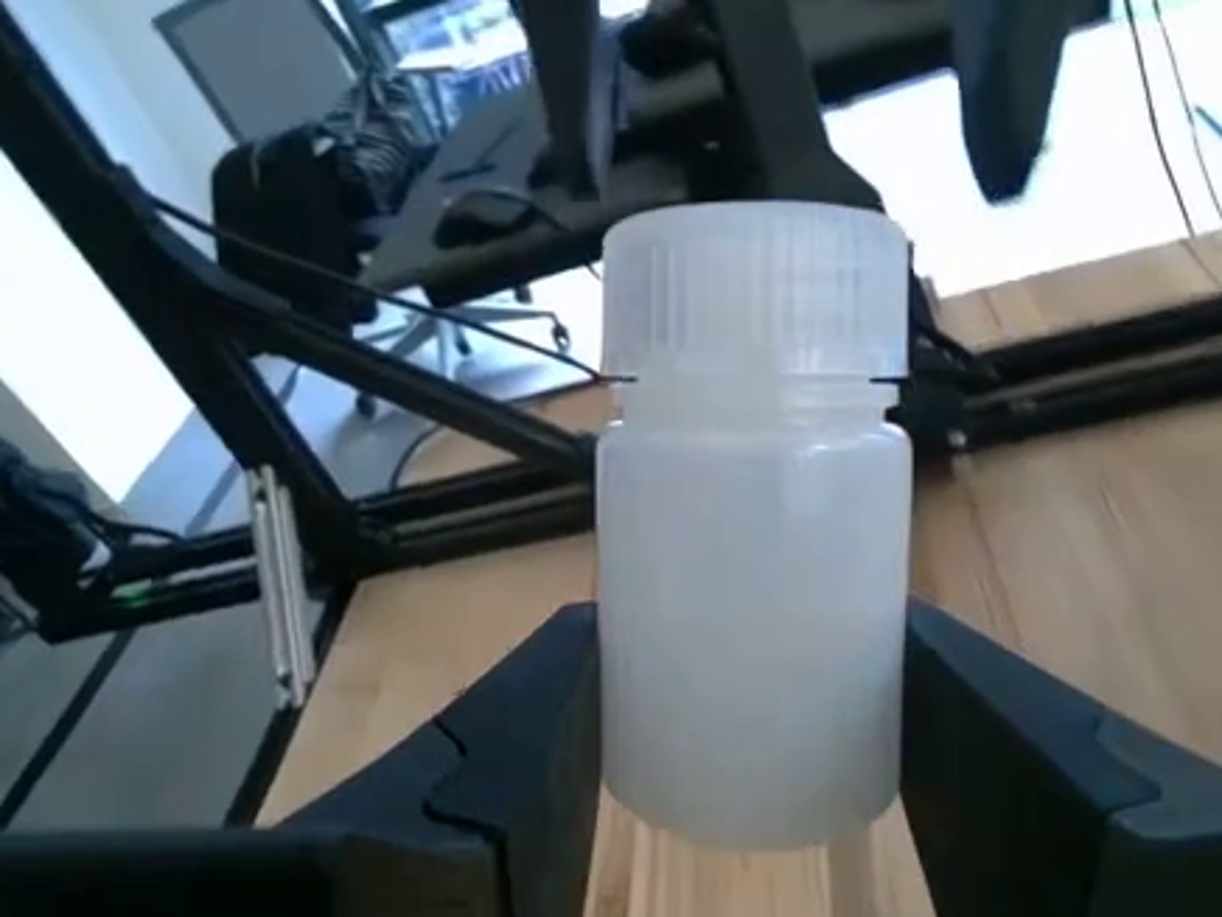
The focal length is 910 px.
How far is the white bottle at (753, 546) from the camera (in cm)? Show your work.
Actual size ≈ 6.3 cm
Endpoints: (753, 203), (753, 845)
Apparent size = 845 − 203 = 642 px
Depth = focal length × actual size ÷ apparent size = 910 × 6.3 ÷ 642 = 8.9 cm
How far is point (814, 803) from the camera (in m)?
0.09
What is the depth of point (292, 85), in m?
2.37
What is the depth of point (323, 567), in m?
0.62
